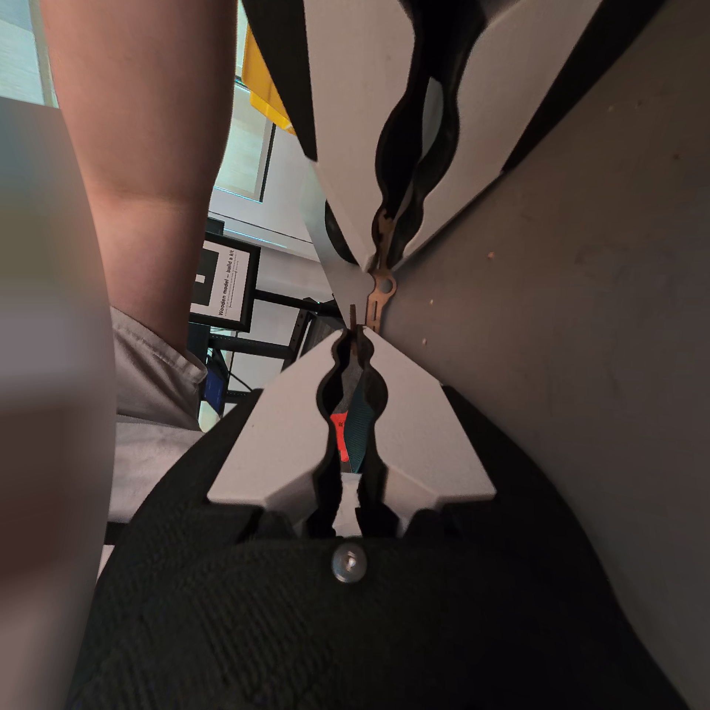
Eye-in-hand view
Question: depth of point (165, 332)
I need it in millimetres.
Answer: Its depth is about 283 millimetres.

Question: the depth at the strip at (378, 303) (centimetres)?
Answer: The camera is 16.4 centimetres from the strip at (378, 303).

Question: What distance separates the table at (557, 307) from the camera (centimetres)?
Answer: About 7.8 centimetres from the camera.

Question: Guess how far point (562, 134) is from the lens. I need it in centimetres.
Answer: 8.4 centimetres from the camera.

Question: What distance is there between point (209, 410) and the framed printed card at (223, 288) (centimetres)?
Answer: Best guess: 265.1 centimetres.

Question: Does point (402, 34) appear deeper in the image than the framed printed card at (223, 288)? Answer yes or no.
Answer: No

